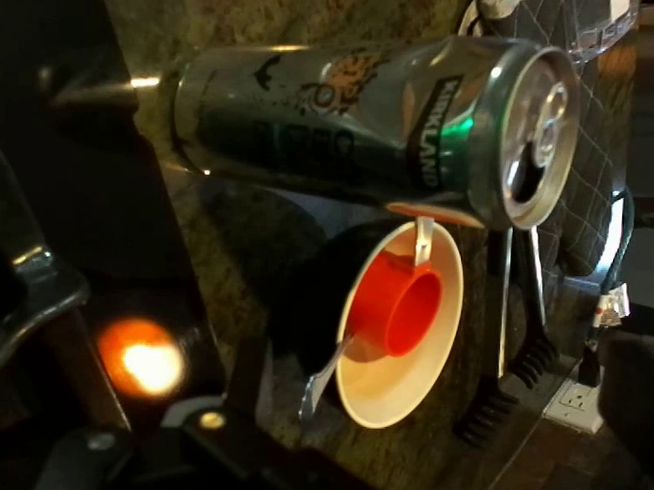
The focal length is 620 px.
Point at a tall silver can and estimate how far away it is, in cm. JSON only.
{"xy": [365, 124], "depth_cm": 19.5}
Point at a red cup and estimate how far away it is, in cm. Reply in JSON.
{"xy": [402, 313], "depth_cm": 33.6}
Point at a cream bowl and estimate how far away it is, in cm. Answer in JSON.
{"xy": [395, 403], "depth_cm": 34.0}
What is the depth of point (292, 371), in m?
0.365
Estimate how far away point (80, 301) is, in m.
0.189
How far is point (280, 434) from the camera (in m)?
0.370
